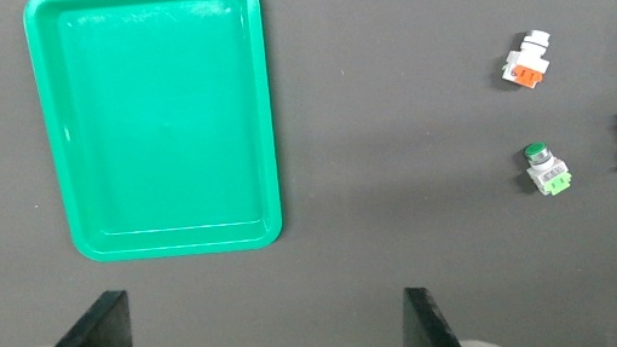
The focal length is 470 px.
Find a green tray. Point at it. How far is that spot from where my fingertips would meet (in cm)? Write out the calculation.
Where the fingertips would meet: at (268, 320), depth: about 16.4 cm
Green tray: at (150, 70), depth: about 56.4 cm
Ahead = object depth - fingertip depth = 56.4 - 16.4 = 40.0 cm
Right of the fingertips: about -16.7 cm
Down from the fingertips: about -14.9 cm
Distance = sqrt(ahead^2 + right^2 + down^2) = sqrt(40.0^2 + (-16.7)^2 + (-14.9)^2) = 45.8 cm
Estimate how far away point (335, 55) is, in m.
0.564
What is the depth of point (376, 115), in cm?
58.3
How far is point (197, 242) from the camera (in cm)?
59.7
